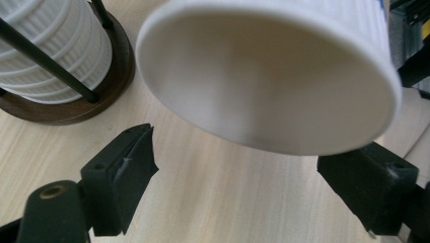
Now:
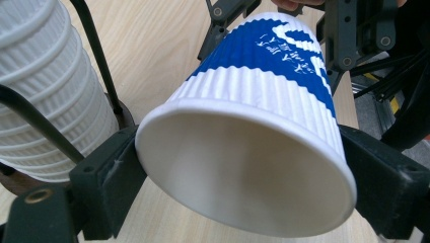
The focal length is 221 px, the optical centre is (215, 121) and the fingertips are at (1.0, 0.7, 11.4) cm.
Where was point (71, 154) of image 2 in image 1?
[70, 83]
